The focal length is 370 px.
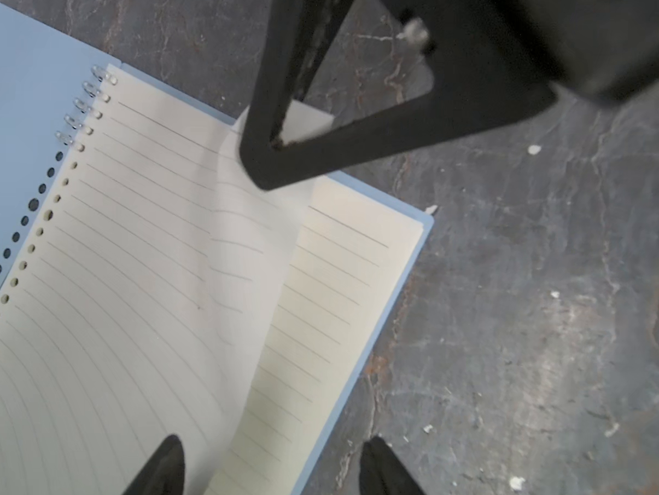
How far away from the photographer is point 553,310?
165mm

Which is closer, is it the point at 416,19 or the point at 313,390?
the point at 416,19

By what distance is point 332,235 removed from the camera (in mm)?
173

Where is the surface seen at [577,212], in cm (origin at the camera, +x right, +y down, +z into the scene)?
(10.1, -1.4, 16.9)

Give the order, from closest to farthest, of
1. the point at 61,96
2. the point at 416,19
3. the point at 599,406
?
the point at 416,19 < the point at 599,406 < the point at 61,96

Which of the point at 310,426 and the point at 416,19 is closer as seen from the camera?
the point at 416,19

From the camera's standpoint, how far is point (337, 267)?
0.17 meters

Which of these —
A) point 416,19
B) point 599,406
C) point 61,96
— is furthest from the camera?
point 61,96

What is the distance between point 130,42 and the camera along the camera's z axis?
19.3 cm

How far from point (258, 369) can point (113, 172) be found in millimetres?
124

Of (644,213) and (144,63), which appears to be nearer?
(644,213)

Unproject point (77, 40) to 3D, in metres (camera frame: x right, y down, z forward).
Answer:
(-0.149, -0.115, 0.195)

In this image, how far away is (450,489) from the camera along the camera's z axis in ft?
0.52

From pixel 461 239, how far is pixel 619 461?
94 mm

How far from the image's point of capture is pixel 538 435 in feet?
0.52

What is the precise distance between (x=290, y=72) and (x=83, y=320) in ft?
0.53

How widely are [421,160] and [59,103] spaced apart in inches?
7.95

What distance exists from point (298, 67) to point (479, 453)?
152mm

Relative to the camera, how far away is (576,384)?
0.527 ft

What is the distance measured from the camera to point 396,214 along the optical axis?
0.17 m

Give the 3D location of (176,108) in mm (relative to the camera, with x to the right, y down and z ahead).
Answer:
(-83, -70, 186)

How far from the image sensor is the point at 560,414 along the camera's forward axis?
0.523ft

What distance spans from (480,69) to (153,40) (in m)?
0.19
